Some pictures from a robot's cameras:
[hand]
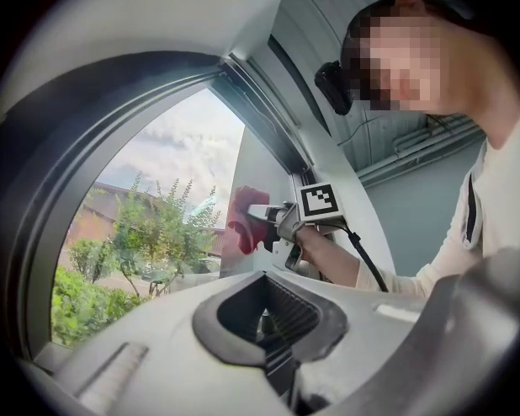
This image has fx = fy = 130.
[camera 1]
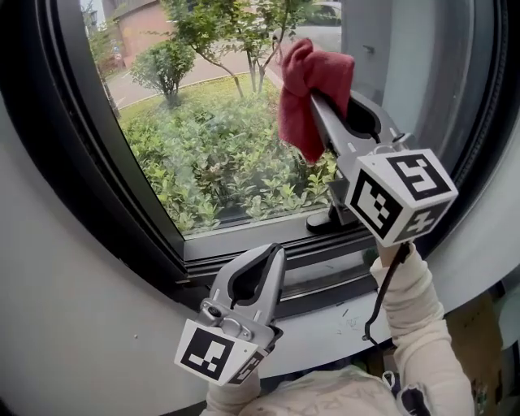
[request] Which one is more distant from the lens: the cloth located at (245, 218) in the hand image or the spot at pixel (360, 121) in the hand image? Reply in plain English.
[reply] Of the cloth located at (245, 218) in the hand image and the spot at pixel (360, 121) in the hand image, the camera is farther from the spot at pixel (360, 121) in the hand image.
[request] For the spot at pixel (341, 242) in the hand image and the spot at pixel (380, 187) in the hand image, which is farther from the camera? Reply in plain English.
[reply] Out of the spot at pixel (341, 242) in the hand image and the spot at pixel (380, 187) in the hand image, the one further from the camera is the spot at pixel (380, 187) in the hand image.
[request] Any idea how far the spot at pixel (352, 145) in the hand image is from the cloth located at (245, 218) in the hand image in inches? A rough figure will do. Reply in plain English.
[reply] The vector from the spot at pixel (352, 145) in the hand image to the cloth located at (245, 218) in the hand image has a length of 84 inches.
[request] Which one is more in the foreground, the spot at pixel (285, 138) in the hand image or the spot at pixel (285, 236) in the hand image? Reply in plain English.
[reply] When the spot at pixel (285, 138) in the hand image and the spot at pixel (285, 236) in the hand image are compared by distance to the camera, the closer is the spot at pixel (285, 236) in the hand image.
